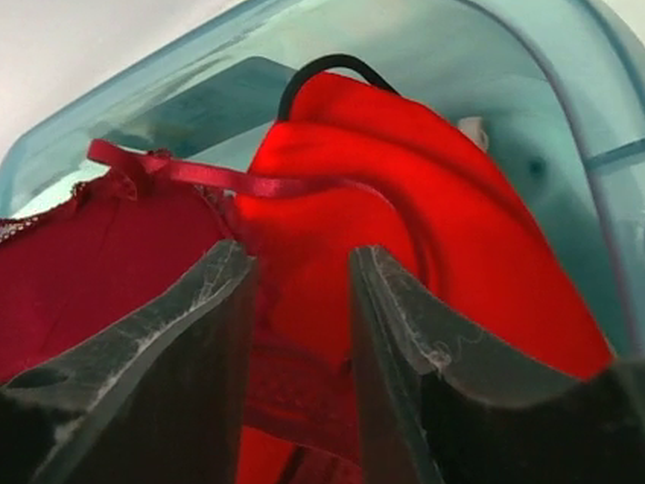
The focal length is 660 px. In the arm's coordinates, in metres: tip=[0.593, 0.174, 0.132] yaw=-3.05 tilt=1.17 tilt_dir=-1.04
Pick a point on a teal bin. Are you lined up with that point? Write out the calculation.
Teal bin: pixel (417, 23)
Going straight down, the gripper lands at: (445, 254)
Error right in the image ≈ -0.001 m
Error up in the image ≈ 0.066 m
Image right, in the arm's axes = (cos(yaw), sin(yaw)) = (cos(-3.05), sin(-3.05)) = (-0.996, -0.091)
Image up, in the arm's axes = (-sin(yaw), cos(yaw)) = (0.091, -0.996)
Move = error right × image right + error up × image up = -0.001 × (-0.996, -0.091) + 0.066 × (0.091, -0.996) = (0.007, -0.066) m
New position = tip + move = (0.593, 0.174) + (0.007, -0.066) = (0.600, 0.108) m
Length of the move = √(0.007² + (-0.066)²) = 0.066 m
Lined up (within 0.02 m)? 0.066 ≥ 0.02, so no
